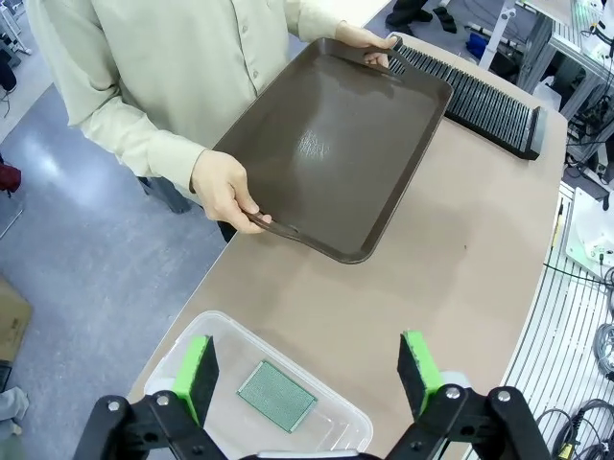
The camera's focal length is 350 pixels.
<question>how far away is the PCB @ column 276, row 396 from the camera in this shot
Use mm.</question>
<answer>Around 552 millimeters.</answer>
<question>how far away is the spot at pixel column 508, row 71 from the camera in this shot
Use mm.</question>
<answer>Around 2005 millimeters.</answer>
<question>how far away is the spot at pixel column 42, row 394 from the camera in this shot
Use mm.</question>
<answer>Around 1280 millimeters.</answer>
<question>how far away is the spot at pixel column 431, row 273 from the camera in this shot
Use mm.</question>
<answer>Around 628 millimeters.</answer>
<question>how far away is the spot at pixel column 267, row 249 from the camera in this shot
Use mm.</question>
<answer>Around 652 millimeters.</answer>
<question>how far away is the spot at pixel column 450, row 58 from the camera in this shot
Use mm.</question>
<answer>Around 832 millimeters.</answer>
